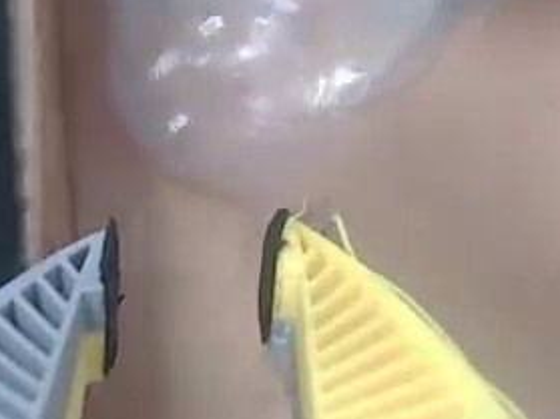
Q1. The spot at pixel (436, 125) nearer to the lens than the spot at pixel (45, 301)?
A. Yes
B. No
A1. B

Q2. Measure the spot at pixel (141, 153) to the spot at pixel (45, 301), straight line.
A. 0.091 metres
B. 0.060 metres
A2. B

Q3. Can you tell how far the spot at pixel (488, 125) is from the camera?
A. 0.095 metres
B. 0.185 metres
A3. B

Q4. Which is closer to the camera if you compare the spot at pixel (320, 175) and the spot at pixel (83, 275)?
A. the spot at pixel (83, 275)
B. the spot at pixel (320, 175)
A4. A

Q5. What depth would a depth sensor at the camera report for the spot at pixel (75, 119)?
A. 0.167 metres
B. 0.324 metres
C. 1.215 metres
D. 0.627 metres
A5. A

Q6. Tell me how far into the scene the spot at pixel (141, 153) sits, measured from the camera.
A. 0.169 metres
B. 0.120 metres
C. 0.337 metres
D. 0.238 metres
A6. A

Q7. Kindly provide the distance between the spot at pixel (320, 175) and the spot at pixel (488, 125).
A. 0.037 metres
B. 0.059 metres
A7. A

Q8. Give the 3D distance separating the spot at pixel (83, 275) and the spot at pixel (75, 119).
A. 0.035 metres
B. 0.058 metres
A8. B

